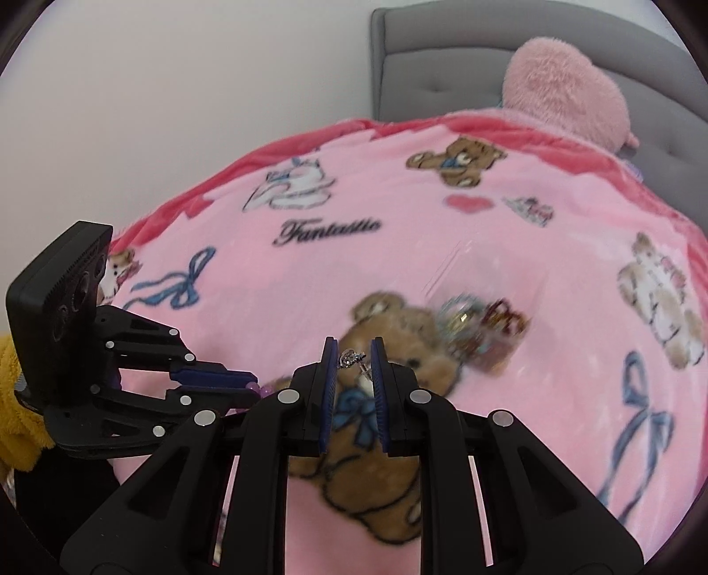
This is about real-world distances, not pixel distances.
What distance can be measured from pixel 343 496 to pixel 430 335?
169mm

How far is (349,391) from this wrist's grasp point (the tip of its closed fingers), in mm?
112

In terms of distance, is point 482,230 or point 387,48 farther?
point 387,48

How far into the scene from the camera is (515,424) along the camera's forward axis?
0.198 ft

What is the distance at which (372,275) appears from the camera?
33.0 cm

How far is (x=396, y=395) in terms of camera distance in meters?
0.083

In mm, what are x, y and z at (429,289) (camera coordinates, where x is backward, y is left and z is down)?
(-299, -87, 12)

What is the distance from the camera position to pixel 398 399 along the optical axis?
0.268ft

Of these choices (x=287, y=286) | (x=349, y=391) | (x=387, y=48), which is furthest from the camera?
(x=387, y=48)

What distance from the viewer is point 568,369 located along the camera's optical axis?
7.17 inches

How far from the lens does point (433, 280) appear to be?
30.8cm

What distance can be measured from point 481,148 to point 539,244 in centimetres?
32.7

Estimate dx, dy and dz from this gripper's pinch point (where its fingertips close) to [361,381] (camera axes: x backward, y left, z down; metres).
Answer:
(-0.101, -0.007, 0.053)

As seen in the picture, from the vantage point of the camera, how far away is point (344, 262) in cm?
35.7

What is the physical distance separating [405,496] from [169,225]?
0.699m

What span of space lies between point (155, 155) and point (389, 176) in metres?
0.760

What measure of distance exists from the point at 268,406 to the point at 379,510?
15.3cm

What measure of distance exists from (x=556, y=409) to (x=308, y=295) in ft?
0.959

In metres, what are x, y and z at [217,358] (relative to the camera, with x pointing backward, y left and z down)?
(-0.268, 0.151, 0.088)

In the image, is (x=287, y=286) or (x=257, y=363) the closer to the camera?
(x=257, y=363)

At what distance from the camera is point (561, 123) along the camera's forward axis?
46.9 cm

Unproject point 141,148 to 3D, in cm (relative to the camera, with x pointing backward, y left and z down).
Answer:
(-60.6, 68.3, -42.4)

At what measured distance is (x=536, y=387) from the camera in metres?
0.184

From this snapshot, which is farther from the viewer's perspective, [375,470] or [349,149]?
[349,149]

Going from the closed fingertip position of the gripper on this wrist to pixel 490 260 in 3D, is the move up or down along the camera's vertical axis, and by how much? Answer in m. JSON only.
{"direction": "up", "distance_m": 0.061}

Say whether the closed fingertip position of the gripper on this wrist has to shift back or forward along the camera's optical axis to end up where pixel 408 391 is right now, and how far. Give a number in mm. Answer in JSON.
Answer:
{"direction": "back", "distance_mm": 44}

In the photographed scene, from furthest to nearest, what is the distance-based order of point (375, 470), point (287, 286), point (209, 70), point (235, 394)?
1. point (209, 70)
2. point (287, 286)
3. point (375, 470)
4. point (235, 394)
